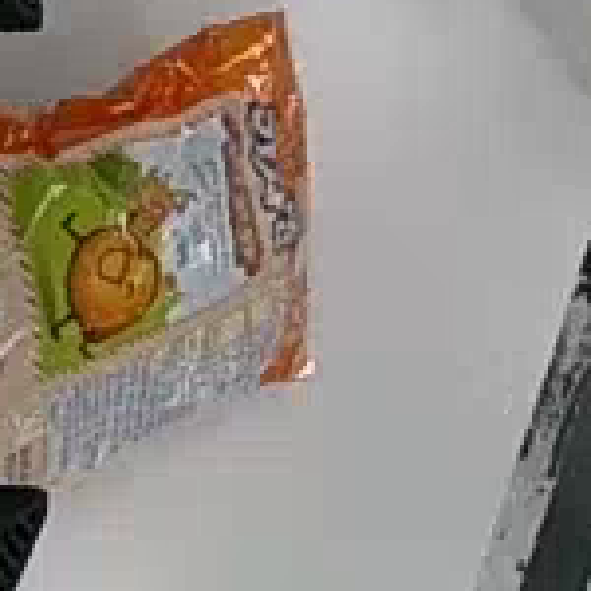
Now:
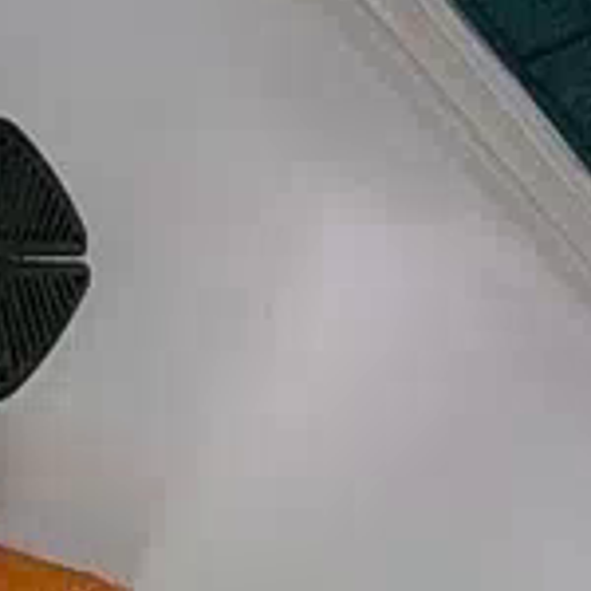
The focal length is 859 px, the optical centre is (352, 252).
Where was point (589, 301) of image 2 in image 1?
[577, 66]
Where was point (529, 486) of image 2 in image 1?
[509, 209]
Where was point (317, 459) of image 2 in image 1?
[357, 187]
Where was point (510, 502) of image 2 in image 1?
[493, 220]
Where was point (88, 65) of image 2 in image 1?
out of view
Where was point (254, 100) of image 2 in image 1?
out of view
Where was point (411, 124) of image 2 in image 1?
out of view
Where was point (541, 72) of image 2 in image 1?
out of view
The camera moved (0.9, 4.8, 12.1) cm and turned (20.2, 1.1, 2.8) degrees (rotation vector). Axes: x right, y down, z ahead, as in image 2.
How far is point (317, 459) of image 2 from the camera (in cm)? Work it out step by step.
In image 1: (357, 187)
Lens distortion: small
Corrected for the turn = (357, 187) rotated by (-20.2, -1.1, -2.8) degrees = (345, 496)
Shift in y = 496 − 459 = 37 px
Pixels from centre = 496 − 252 = 244 px
Depth = (focal length × move down − pixels from centre × move ahead) ÷ shift = (859 × 4.8 − 244 × 12.1) ÷ 37 = (4123.2 − 2952.4) ÷ 37 = 1170.8 ÷ 37 = 31.6 cm
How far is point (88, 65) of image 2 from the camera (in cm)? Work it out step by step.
In image 1: out of view, so can't triangulate
Estimated depth ≈ 27.7 cm
